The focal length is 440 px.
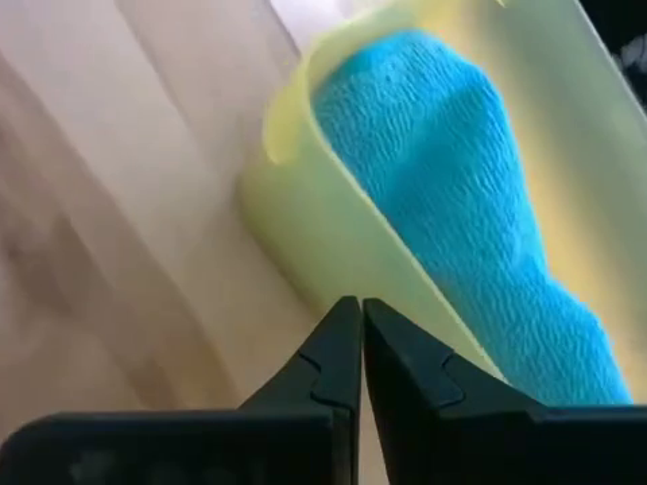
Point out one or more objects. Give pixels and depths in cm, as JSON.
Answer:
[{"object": "blue towel", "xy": [467, 202], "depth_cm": 14.8}]

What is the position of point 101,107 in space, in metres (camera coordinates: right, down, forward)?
(-0.067, -0.041, 0.131)

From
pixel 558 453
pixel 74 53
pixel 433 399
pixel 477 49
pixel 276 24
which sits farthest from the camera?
pixel 477 49

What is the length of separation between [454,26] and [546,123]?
0.068m

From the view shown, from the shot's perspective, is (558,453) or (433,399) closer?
(558,453)

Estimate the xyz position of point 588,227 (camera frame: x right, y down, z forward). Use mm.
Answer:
(138, -8, 224)

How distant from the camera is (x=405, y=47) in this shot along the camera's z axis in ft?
0.523

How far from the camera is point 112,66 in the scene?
135mm

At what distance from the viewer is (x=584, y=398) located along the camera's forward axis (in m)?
0.143

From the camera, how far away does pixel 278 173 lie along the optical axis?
130mm

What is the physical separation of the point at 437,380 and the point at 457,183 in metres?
0.098

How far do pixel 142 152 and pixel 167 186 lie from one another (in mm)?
13

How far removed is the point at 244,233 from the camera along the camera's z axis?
145 millimetres

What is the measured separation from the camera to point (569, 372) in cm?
14.4

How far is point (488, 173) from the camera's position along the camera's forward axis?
15.0 cm

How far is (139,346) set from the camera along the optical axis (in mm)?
123

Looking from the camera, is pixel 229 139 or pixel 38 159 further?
pixel 229 139

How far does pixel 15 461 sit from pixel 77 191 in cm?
10.3
